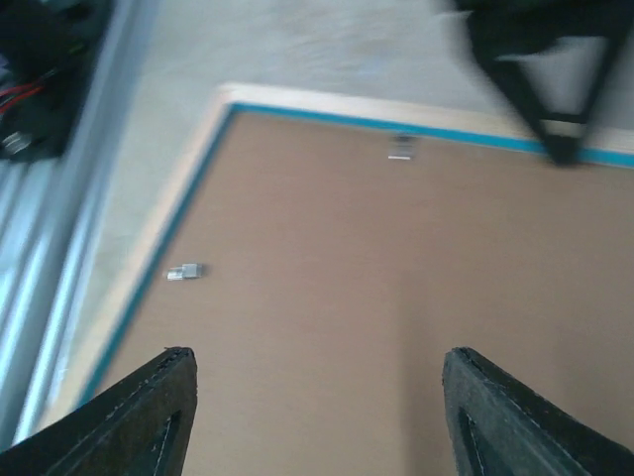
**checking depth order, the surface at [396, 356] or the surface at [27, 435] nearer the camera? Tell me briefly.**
Should be the surface at [396, 356].

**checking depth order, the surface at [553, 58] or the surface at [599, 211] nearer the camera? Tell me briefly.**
Should be the surface at [599, 211].

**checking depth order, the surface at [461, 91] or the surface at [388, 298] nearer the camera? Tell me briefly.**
Should be the surface at [388, 298].

